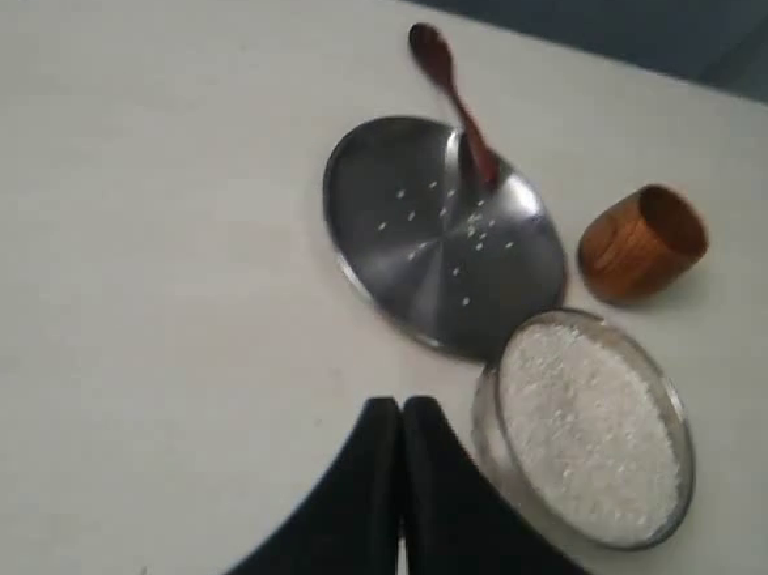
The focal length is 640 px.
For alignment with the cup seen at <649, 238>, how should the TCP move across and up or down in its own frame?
Shift 18.0 centimeters to the right and 6.4 centimeters down.
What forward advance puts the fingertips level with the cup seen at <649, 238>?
33.7 centimeters.
